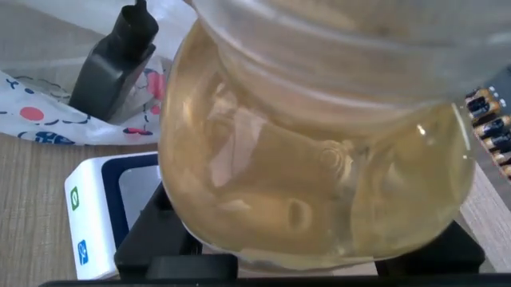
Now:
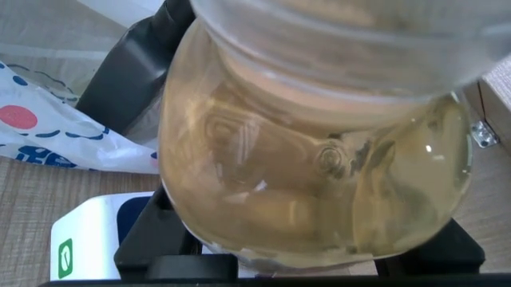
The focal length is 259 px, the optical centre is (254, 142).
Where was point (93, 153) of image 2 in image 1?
[83, 132]
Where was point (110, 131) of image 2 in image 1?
[91, 117]
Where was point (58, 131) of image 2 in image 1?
[58, 120]
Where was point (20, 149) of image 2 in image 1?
[36, 134]
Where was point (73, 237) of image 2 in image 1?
[77, 186]
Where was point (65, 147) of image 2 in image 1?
[64, 130]
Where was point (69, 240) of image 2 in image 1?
[75, 187]
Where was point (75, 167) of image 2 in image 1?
[74, 143]
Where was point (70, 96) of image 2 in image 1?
[64, 95]
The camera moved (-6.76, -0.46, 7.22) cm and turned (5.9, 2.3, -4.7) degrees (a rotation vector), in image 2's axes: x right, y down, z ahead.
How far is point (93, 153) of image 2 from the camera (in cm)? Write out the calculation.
In image 1: (83, 132)
Lens distortion: small
Corrected for the turn = (83, 132) rotated by (-5.9, -2.3, 4.7) degrees = (68, 144)
Parallax in x = 68 - 93 = -25 px
Pixels from centre = 68 - 254 = -186 px
Depth = (focal length * move right - pixels from centre * move ahead) / parallax = (259 * (-6.76) - (-186) * 7.22) / (-25) = (-1750.84 - (-1342.92)) / (-25) = -407.92 / (-25) = 16.3 cm
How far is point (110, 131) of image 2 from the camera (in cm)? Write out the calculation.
In image 1: (91, 117)
Lens distortion: small
Corrected for the turn = (91, 117) rotated by (-5.9, -2.3, 4.7) degrees = (79, 129)
Parallax in x = 79 - 110 = -31 px
Pixels from centre = 79 - 254 = -175 px
Depth = (focal length * move right - pixels from centre * move ahead) / parallax = (259 * (-6.76) - (-175) * 7.22) / (-31) = (-1750.84 - (-1263.5)) / (-31) = -487.34 / (-31) = 15.7 cm
